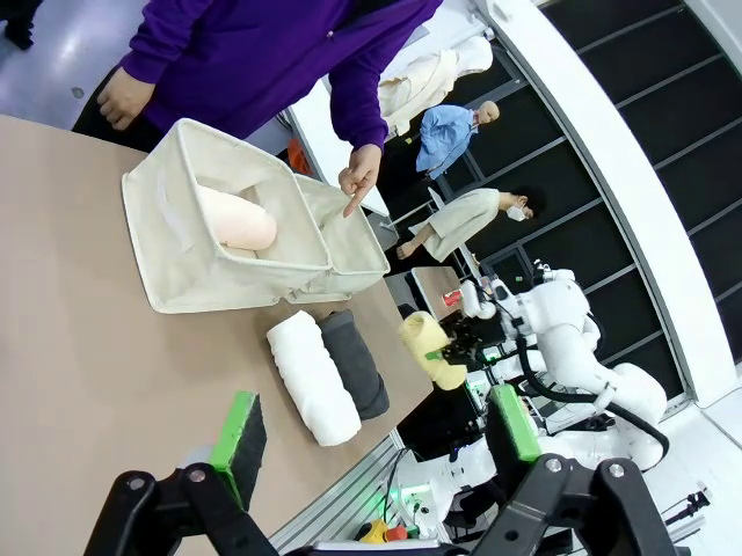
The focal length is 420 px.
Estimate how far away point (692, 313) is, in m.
3.321
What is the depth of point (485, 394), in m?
2.063
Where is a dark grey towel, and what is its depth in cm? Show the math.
Position in the image: (346, 346)
Endpoints: (331, 315), (378, 415)
Size in pixels = sqrt((378 - 331)^2 + (415 - 315)^2) = 110 px
Actual size: about 20.1 cm
Distance from the camera = focal length * actual size / size in pixels = 420 * 20.1 / 110 = 76.7 cm
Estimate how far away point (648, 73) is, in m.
3.414
